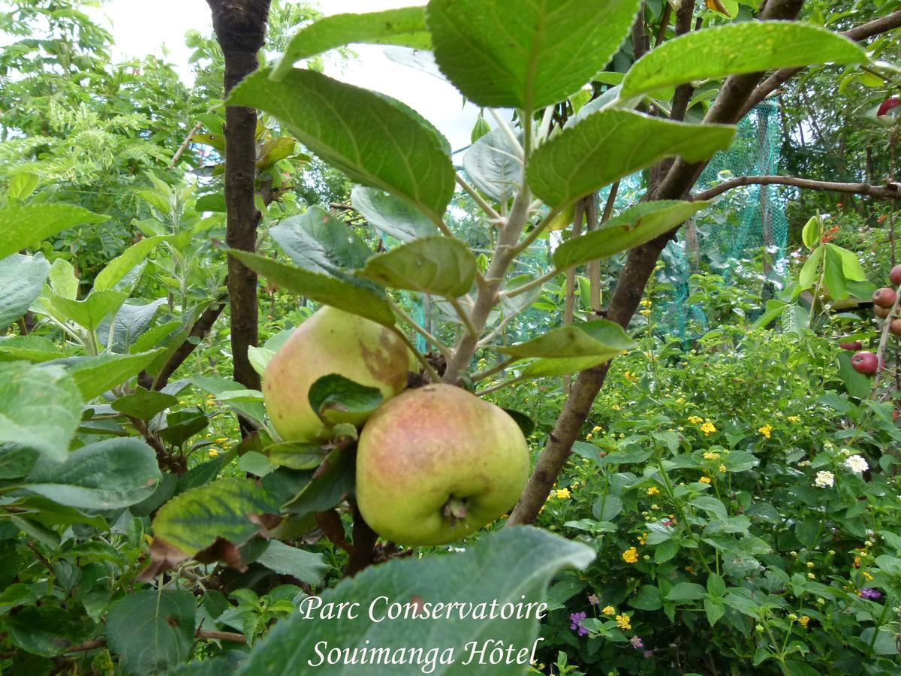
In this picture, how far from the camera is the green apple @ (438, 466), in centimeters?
About 32.8 cm

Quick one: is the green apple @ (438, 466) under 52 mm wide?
No

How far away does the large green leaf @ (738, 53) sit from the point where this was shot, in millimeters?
About 301 mm

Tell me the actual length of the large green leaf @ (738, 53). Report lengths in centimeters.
About 8.4 cm

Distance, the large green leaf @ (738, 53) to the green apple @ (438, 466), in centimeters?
About 19.3 cm

